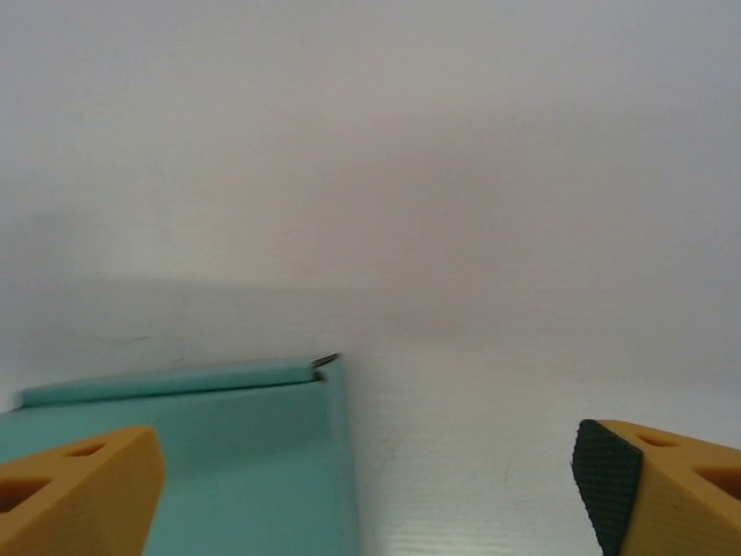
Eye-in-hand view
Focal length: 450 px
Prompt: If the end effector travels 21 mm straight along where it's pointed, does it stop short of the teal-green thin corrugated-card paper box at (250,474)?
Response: yes

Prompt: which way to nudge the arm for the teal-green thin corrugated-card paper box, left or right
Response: left

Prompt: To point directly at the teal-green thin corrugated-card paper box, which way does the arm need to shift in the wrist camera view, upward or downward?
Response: down

